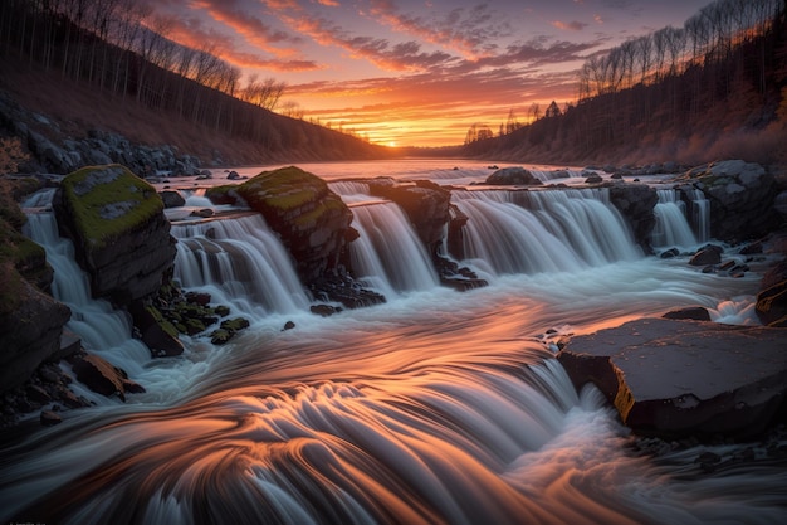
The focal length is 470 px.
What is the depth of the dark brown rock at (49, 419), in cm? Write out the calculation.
Edge pixels: (39, 419), (62, 419)
True size ≈ 30.0 cm
Size in pixels = 62 - 39 = 23 px
Distance = focal length × true size / size in pixels = 470 × 30.0 / 23 = 613.0 cm
